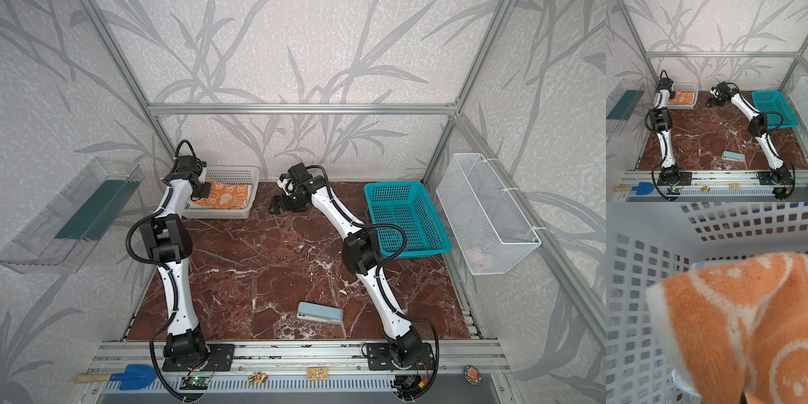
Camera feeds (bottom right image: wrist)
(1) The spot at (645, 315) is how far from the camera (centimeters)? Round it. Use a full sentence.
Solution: The camera sees the spot at (645, 315) at a depth of 15 cm.
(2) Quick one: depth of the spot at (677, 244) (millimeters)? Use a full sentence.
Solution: From where the picture was taken, the spot at (677, 244) is about 170 mm away.
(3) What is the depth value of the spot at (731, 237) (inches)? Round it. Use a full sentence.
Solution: The range from the camera to the spot at (731, 237) is 6 in.
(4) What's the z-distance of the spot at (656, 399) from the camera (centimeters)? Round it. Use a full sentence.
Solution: The estimated depth of the spot at (656, 399) from the camera is 17 cm.
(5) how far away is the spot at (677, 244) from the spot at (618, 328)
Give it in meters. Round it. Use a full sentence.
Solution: A straight line from the spot at (618, 328) to the spot at (677, 244) would be 0.09 m long.
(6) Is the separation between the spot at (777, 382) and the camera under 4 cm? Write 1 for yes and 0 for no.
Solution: 0
